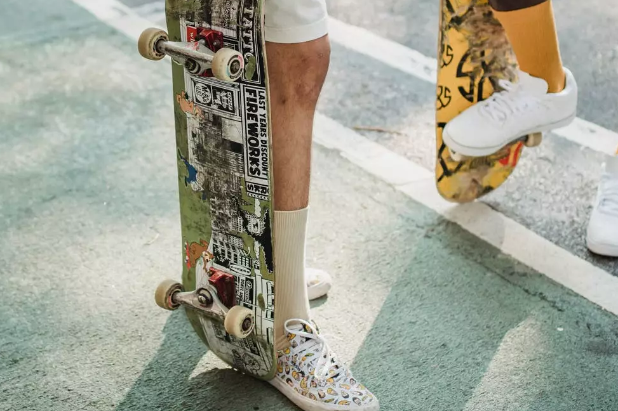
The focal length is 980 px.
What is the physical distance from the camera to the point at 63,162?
10.3 feet

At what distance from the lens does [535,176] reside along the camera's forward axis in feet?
10.4

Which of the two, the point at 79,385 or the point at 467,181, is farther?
the point at 467,181

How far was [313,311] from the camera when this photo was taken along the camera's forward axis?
253 centimetres

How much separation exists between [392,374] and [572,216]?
921 millimetres

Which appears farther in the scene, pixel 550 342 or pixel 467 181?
pixel 467 181

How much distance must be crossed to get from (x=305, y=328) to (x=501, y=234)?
0.84 meters

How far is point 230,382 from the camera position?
2.30 metres

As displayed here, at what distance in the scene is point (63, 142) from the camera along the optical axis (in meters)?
3.24

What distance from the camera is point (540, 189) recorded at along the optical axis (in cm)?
308

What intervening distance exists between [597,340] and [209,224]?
0.99 meters

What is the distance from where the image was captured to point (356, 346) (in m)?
2.42

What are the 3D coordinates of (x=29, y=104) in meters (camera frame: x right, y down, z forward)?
(-1.00, -0.36, 3.47)

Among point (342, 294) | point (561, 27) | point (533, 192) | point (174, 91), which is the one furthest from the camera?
point (561, 27)

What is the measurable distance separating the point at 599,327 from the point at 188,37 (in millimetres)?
1246

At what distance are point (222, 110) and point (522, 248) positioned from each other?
1.14 m

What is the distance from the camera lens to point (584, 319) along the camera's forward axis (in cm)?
251

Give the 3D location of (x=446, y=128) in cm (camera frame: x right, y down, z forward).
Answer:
(39, -22, 280)

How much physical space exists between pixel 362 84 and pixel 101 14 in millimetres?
1275

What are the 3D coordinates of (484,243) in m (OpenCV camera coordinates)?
(0.49, 0.10, 2.81)

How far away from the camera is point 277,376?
2259 millimetres

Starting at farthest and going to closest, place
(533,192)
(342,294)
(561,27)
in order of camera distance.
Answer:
(561,27)
(533,192)
(342,294)

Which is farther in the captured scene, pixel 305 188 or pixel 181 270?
pixel 181 270
